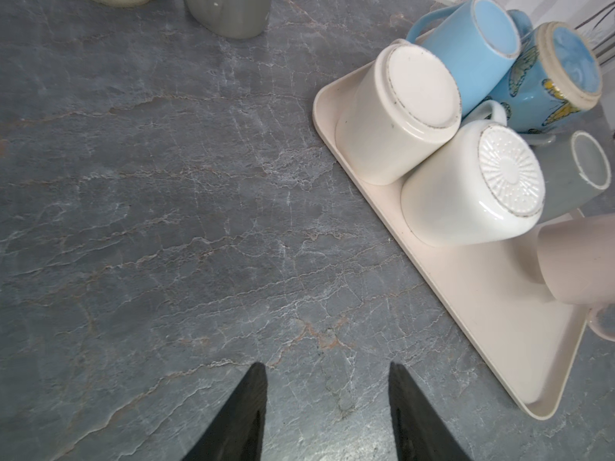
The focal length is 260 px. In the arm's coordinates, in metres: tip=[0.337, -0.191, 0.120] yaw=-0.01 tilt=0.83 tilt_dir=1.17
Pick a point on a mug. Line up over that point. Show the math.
Mug: pixel (399, 119)
Where the gripper would land: (271, 341)
Offset right in the picture ≈ 0.064 m
Offset up in the picture ≈ 0.139 m
Picture right, in the arm's axes = (cos(yaw), sin(yaw)) = (cos(-0.01), sin(-0.01)) = (1.000, -0.010)
Picture up, in the arm's axes = (-sin(yaw), cos(yaw)) = (0.010, 1.000)
Move = offset right × picture right + offset up × picture up = 0.064 × (1.000, -0.010) + 0.139 × (0.010, 1.000) = (0.065, 0.138) m
Target = tip + move = (0.337, -0.191) + (0.065, 0.138) = (0.402, -0.053) m
Length of the move = √(0.065² + 0.138²) = 0.153 m
Lined up before the move (within 0.02 m)? 0.153 ≥ 0.02, so no
